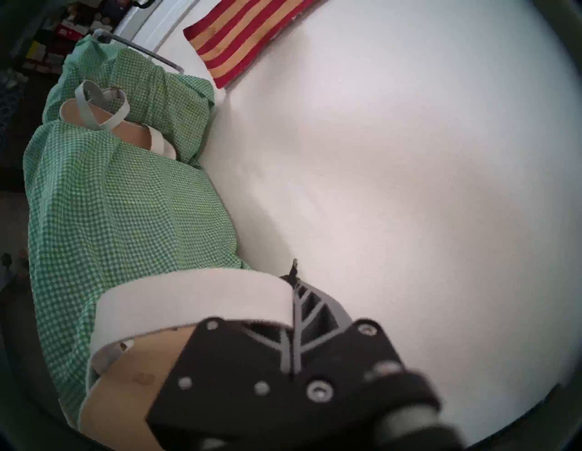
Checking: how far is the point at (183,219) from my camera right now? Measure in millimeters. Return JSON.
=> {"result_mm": 372}
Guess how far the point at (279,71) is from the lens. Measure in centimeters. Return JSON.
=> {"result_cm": 48.0}
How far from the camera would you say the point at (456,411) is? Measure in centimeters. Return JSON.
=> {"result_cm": 27.1}
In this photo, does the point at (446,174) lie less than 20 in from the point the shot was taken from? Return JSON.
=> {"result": true}
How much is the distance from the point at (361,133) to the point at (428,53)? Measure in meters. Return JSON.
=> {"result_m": 0.193}
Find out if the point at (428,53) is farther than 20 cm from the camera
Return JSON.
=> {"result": true}
